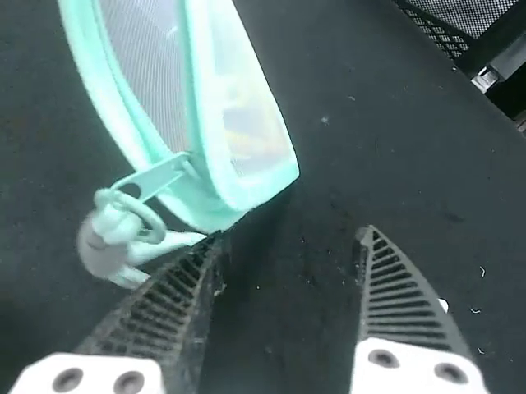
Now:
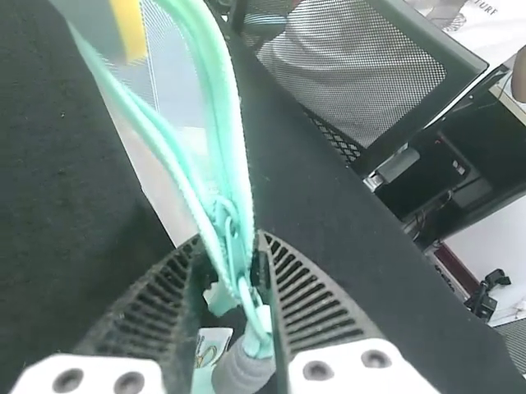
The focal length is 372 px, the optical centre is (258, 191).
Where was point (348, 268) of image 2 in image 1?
[460, 199]
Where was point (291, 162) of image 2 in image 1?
[381, 73]
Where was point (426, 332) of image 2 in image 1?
out of view
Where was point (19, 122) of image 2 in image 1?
[71, 73]
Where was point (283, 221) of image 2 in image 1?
[375, 149]
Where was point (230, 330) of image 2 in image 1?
hidden
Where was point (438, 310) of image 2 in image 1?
out of view
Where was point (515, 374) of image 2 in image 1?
out of view
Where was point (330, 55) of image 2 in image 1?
out of view
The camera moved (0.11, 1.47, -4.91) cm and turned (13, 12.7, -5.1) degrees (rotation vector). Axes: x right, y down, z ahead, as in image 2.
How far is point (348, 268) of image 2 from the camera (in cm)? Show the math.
Match in image 1: (460, 199)
Lens distortion: small
Without the rotation = (460, 199) rotated by (-13, -12.7, 5.1) degrees = (363, 295)
Disparity in y = 295 - 268 = 27 px
Pixels from centre = 295 - 191 = 104 px
Depth = (focal length · move down - pixels from centre · move ahead) / disparity = (372 · 1.47 - 104 · (-4.91)) / 27 = (546.84 - (-510.64)) / 27 = 1057.48 / 27 = 39.2 cm
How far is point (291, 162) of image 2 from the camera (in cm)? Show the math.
Match in image 1: (381, 73)
Lens distortion: small
Without the rotation = (381, 73) rotated by (-13, -12.7, 5.1) degrees = (297, 171)
Disparity in y = 171 - 162 = 9 px, too small to triangulate
Estimated depth ≈ 45.5 cm
